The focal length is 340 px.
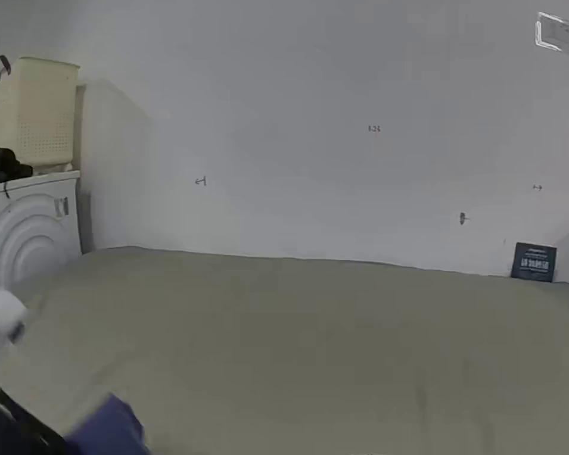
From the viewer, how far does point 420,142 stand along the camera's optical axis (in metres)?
1.081

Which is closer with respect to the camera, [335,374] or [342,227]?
[335,374]

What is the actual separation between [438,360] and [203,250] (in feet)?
3.498

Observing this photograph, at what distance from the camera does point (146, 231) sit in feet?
4.679

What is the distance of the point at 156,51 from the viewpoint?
1.325m

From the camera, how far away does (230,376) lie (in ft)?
1.472

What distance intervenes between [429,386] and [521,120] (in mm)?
1041

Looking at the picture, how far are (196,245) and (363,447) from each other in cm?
116.0

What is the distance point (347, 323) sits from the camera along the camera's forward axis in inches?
24.15

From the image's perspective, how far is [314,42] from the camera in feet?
3.753

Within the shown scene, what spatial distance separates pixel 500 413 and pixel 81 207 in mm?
1791

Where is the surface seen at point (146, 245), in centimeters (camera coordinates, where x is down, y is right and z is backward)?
(5.0, -60.5, -143.4)

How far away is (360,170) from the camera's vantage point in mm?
1152

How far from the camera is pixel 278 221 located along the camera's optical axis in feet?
4.114

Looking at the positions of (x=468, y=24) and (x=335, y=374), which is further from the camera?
(x=468, y=24)

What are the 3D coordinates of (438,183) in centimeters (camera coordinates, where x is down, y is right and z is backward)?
(-16.8, 51.4, -107.9)

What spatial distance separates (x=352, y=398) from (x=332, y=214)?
858 millimetres

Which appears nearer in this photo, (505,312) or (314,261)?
(505,312)

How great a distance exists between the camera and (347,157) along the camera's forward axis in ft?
3.803

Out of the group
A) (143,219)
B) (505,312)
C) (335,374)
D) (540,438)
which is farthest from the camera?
(143,219)

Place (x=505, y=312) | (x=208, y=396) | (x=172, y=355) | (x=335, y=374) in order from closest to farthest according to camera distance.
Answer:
(x=208, y=396) < (x=335, y=374) < (x=172, y=355) < (x=505, y=312)

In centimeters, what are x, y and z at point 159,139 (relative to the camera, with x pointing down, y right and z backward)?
(-37.7, -52.1, -135.9)

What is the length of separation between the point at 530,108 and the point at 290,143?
86.2cm
